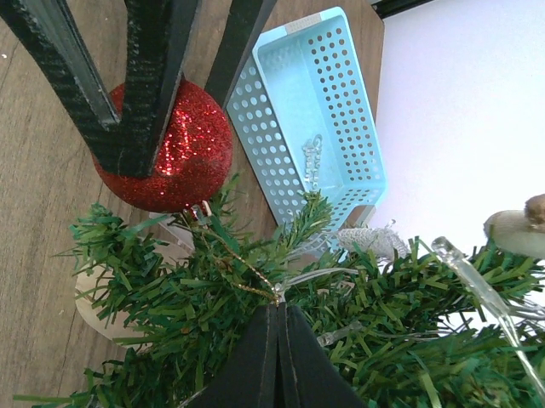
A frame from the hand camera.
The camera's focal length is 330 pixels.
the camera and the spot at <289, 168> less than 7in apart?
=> No
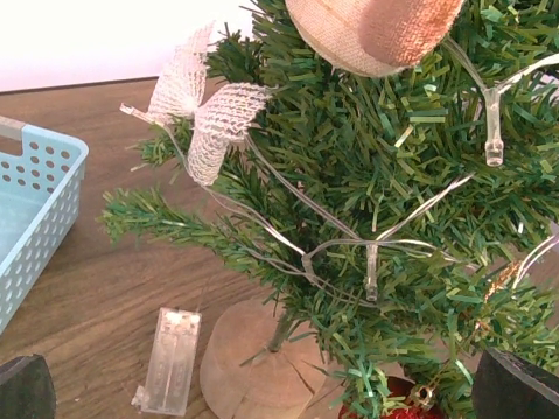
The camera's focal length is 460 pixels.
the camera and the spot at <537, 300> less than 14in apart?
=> Yes
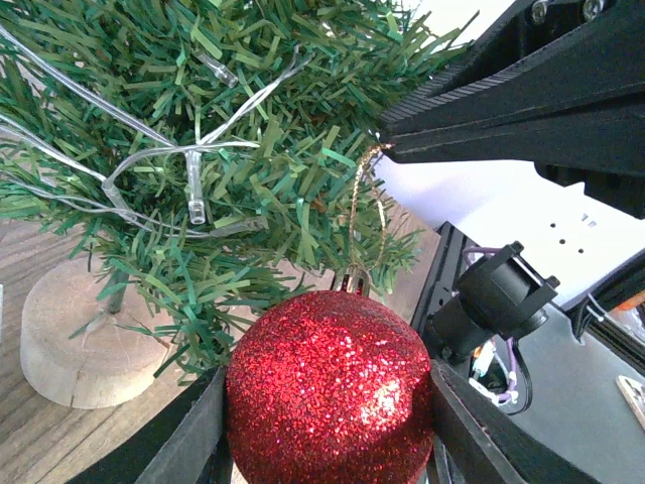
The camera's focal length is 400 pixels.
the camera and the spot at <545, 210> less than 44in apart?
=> Yes
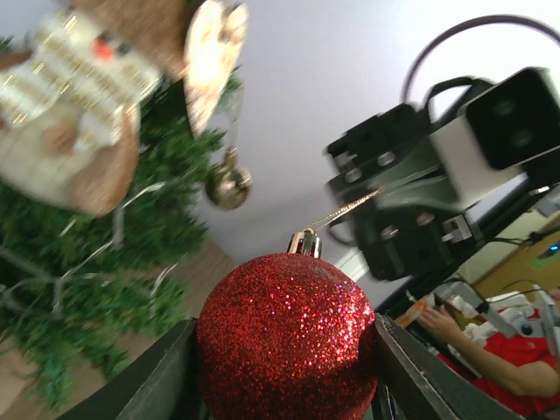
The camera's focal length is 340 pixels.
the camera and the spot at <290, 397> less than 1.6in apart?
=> No
